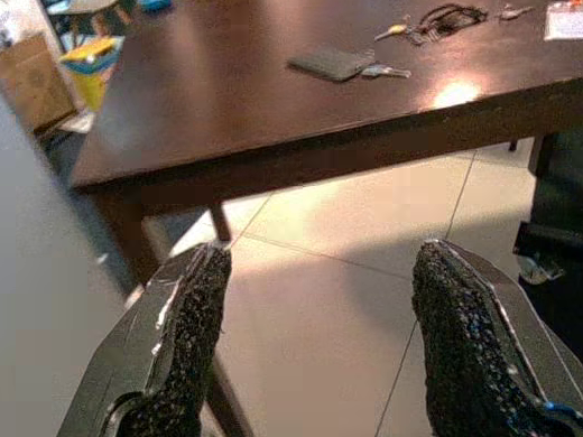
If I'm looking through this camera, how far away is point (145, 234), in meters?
Depth: 0.498 m.
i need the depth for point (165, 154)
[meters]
0.452 m from the camera.
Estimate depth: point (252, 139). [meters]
Estimated at 0.451 m.
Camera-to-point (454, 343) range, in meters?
Point (454, 343) sits about 0.086 m away.
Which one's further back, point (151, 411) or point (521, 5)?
Point (521, 5) is further away.
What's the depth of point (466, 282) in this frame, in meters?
The depth is 0.089 m.
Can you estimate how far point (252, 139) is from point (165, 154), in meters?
Roughly 0.089 m.
